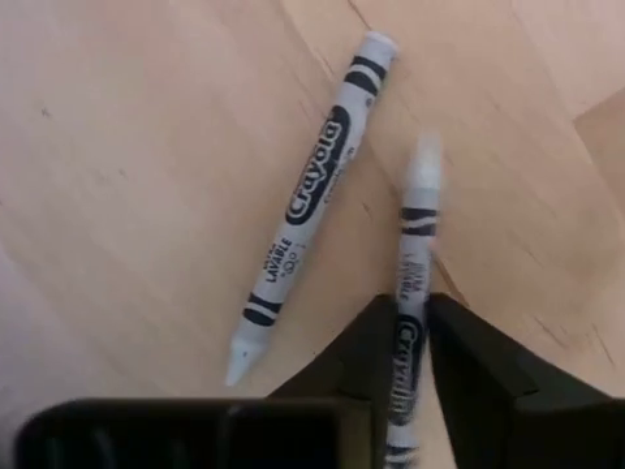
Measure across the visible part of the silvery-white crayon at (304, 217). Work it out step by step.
Physical span ~ 8.7 cm
Opposite edges: (231, 385), (384, 35)
Span in pixels = sqrt((384 - 231)**2 + (385 - 35)**2) = 382 px
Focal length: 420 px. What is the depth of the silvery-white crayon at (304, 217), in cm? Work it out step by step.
Depth = focal length * physical span / span in pixels = 420 * 8.7 / 382 = 9.6 cm
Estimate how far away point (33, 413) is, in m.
0.104
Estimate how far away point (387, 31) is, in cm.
9.4
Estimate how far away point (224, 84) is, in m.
0.094
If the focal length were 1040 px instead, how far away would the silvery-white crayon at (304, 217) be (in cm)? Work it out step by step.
Depth = focal length * physical span / span in pixels = 1040 * 8.7 / 382 = 23.7 cm
